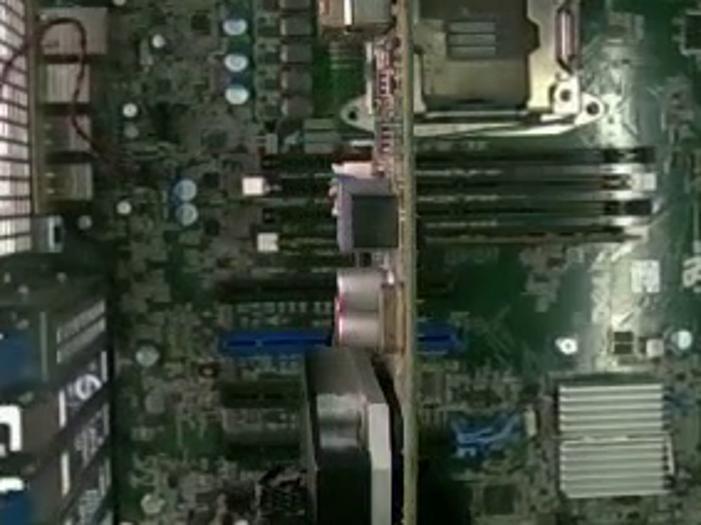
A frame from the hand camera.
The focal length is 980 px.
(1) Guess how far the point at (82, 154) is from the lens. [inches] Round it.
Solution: roughly 14 in
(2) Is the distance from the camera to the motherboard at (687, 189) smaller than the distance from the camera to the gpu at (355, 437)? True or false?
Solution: false
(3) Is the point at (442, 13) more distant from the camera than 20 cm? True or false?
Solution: true
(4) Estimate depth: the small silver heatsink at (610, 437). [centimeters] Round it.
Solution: roughly 39 cm
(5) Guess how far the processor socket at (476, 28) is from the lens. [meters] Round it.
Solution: roughly 0.38 m
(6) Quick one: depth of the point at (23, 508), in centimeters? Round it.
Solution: roughly 26 cm
